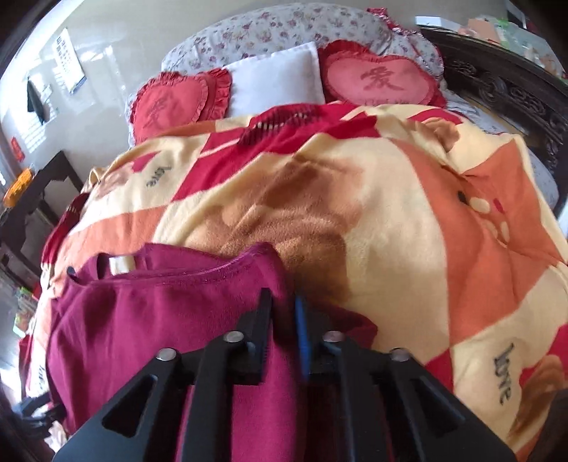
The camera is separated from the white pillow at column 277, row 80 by 503 millimetres.
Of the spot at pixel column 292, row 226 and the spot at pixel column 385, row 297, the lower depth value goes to the spot at pixel column 385, row 297.
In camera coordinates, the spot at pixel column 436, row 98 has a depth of 446 millimetres.
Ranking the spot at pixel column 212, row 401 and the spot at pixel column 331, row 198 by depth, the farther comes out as the spot at pixel column 331, row 198.
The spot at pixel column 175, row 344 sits 126 millimetres from the camera.
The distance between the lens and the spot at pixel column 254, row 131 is 294 millimetres.
